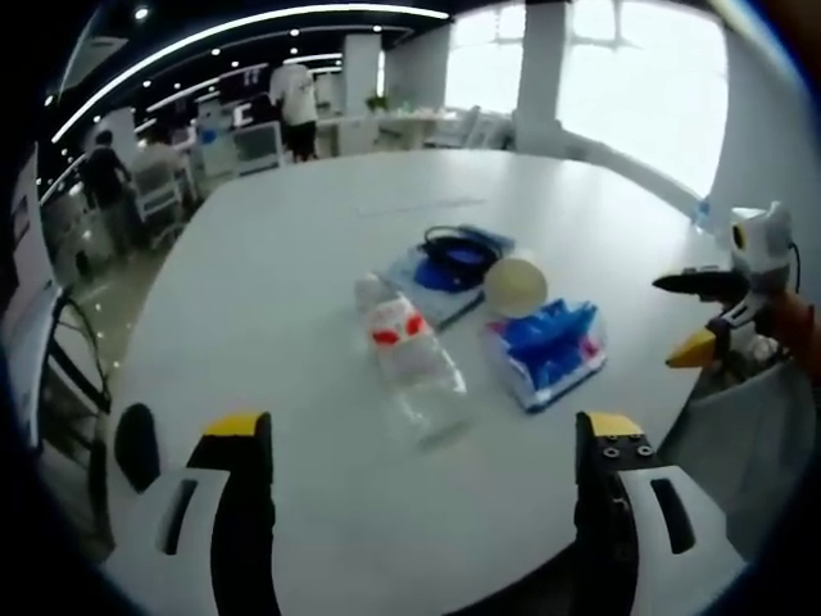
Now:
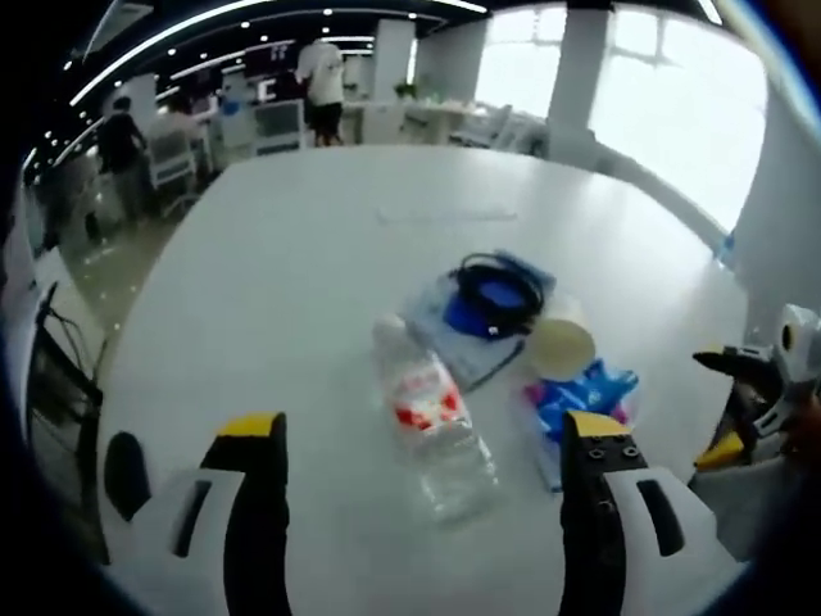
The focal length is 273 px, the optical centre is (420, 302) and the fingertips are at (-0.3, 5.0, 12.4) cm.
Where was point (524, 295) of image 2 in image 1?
[484, 254]
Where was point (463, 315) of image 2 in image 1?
[432, 275]
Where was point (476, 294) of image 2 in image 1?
[442, 258]
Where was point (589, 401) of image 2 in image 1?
[551, 331]
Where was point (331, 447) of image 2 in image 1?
[321, 386]
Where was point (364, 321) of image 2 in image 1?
[347, 287]
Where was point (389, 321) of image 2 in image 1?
[367, 278]
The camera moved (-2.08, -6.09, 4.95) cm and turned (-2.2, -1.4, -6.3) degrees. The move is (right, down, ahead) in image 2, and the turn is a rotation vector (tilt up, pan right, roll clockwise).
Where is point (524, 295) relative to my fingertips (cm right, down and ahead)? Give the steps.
In image 1: (484, 254)
Lens distortion: small
With the camera's turn undone = (484, 254) rotated by (2.2, 1.4, 6.3) degrees = (497, 251)
Disparity in y = 251 - 295 = -44 px
Pixels from centre = 251 - 302 = -51 px
Depth = (focal length · move down - pixels from centre · move ahead) / disparity = (273 · (-6.09) - (-51) · 4.95) / (-44) = (-1662.57 - (-252.45)) / (-44) = -1410.12 / (-44) = 32.0 cm
Right of the camera ≈ 12.7 cm
Down from the camera ≈ -0.8 cm
Offset = (right, down, depth) - fingertips = (12.7, -0.8, 32.0) - (-0.3, 5.0, 12.4) = (13.0, -5.8, 19.6) cm
Would closing now pinch that exact spot? no
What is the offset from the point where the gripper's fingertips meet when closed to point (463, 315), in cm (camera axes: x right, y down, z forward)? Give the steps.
In image 1: (432, 275)
Lens distortion: small
With the camera's turn undone = (432, 275) rotated by (2.2, 1.4, 6.3) degrees = (442, 266)
Disparity in y = 266 - 315 = -49 px
Pixels from centre = 266 - 302 = -36 px
Depth = (focal length · move down - pixels from centre · move ahead) / disparity = (273 · (-6.09) - (-36) · 4.95) / (-49) = (-1662.57 - (-178.2)) / (-49) = -1484.37 / (-49) = 30.3 cm
Right of the camera = (x - centre x) · depth / focal length = (463 - 420) · 30.3 / 273 = 4.8 cm
Down from the camera = (y - centre y) · depth / focal length = (315 - 302) · 30.3 / 273 = 1.4 cm
Offset = (right, down, depth) - fingertips = (4.8, 1.4, 30.3) - (-0.3, 5.0, 12.4) = (5.1, -3.6, 17.9) cm
Would closing now pinch that exact spot? no
